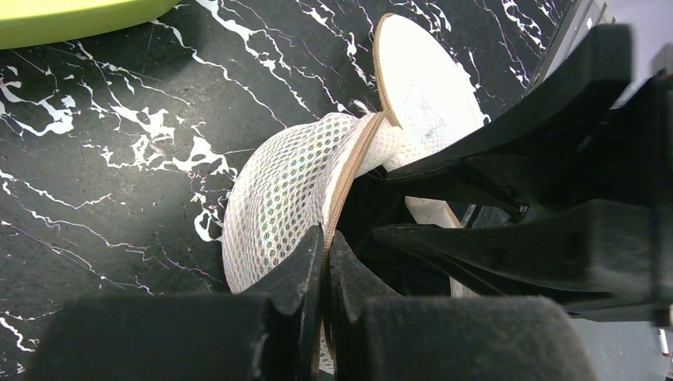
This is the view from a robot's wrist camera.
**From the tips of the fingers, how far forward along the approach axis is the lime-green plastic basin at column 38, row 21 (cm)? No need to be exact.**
7

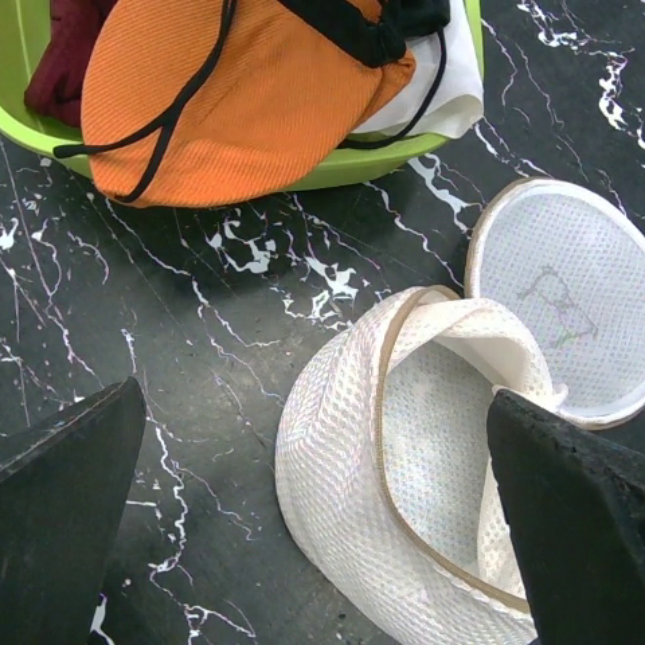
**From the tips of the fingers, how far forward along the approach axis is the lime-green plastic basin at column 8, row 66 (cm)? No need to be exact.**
23

